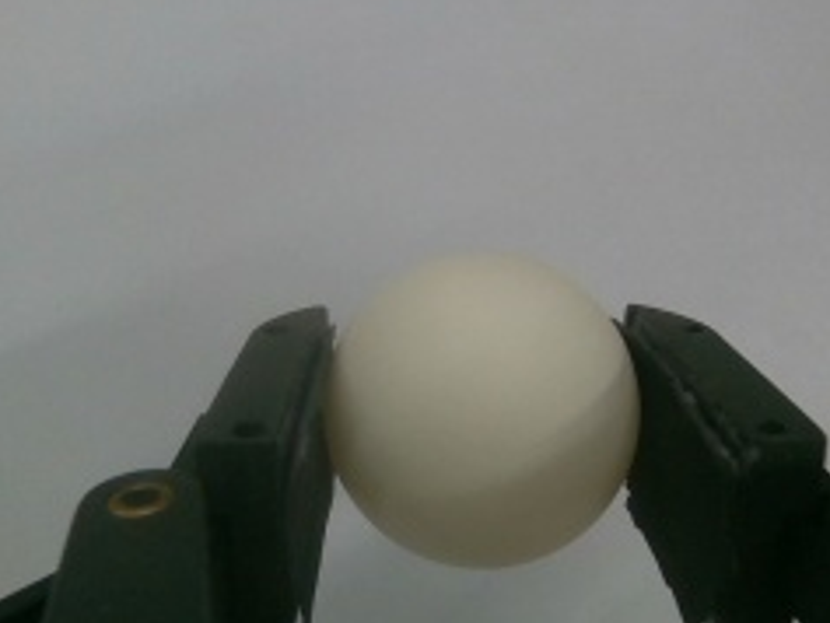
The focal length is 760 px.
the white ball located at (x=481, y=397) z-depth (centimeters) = 7
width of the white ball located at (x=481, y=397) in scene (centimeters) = 4
